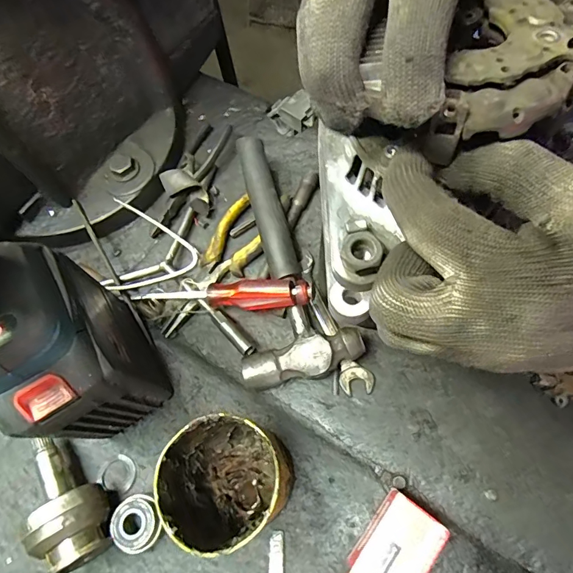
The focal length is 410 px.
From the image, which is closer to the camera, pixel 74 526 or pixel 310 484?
pixel 74 526

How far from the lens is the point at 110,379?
0.859 feet

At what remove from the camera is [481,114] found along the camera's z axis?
0.523 ft

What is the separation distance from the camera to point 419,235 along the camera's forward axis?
16.4 centimetres

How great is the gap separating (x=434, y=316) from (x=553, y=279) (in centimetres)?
4.2

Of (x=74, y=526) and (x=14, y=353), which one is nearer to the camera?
(x=14, y=353)

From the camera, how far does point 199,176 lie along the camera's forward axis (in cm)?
44.5

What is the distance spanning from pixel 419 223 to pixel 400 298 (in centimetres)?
3.1

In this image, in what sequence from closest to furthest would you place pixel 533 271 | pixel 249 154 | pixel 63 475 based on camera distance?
1. pixel 533 271
2. pixel 63 475
3. pixel 249 154

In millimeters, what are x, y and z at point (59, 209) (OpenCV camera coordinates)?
(-236, -80, 425)

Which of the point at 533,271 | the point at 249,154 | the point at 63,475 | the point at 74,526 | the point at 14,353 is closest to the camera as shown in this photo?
the point at 533,271

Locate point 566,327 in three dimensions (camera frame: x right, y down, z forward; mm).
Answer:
(100, 14, 146)

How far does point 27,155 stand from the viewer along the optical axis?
367 millimetres

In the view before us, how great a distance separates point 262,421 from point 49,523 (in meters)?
0.169

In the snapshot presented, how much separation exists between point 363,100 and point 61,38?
310 millimetres

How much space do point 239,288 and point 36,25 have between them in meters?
0.258

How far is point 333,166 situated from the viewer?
8.65 inches

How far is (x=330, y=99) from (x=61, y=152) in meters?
0.332

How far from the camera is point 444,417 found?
348 millimetres

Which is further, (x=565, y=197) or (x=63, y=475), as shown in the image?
(x=63, y=475)

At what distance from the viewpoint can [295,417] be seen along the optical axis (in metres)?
0.359

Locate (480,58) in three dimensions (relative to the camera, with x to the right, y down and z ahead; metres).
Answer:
(0.077, -0.091, 0.162)

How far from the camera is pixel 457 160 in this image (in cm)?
17.9
